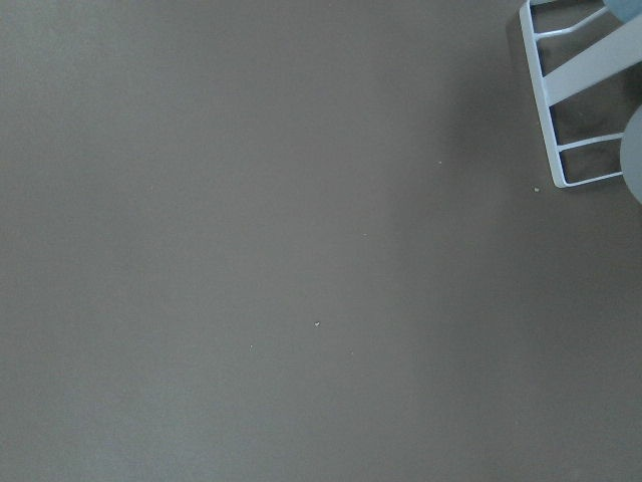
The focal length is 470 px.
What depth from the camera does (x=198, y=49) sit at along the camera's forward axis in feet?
1.10

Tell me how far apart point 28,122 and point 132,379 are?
20.4 centimetres

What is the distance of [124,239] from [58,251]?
0.166 feet

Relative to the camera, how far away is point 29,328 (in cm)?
34.8

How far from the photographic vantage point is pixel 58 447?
35.2 centimetres

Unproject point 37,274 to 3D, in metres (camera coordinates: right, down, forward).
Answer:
(-0.211, 0.023, 0.346)

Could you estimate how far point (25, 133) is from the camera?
0.34m

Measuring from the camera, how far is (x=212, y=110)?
337 millimetres

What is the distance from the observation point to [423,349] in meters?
0.34

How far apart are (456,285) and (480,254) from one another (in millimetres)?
28

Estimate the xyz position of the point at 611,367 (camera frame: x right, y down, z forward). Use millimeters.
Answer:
(211, 90, 339)

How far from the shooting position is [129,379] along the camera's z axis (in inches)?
13.69

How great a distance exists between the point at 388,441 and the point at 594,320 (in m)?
0.17

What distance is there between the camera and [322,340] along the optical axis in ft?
1.13

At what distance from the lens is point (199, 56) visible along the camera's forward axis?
1.100 feet

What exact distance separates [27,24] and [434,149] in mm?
309

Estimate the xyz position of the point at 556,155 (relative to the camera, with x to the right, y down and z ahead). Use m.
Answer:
(0.161, -0.061, 0.320)

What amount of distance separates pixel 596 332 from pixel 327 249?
0.20 meters
